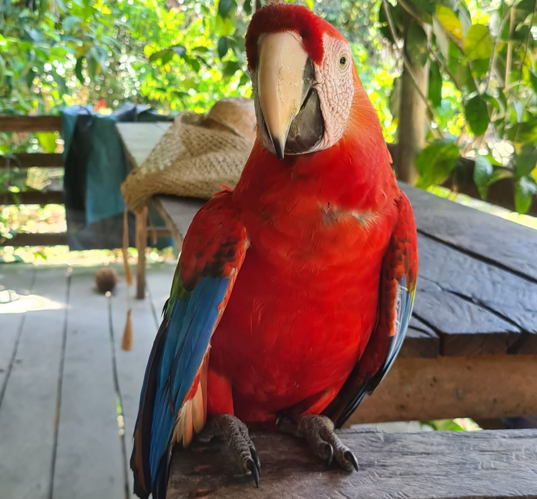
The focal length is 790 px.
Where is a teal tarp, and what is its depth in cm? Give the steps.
Position in the image: (98, 176)
Endpoints: (90, 106), (98, 247)
Apparent size = sqrt((98 - 90)^2 + (247 - 106)^2) = 141 px
Physical size ≈ 68.5 cm
Depth = focal length * physical size / apparent size = 790 * 68.5 / 141 = 383.8 cm
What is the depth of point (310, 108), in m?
1.41
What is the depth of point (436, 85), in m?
2.30
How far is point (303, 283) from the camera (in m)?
1.49
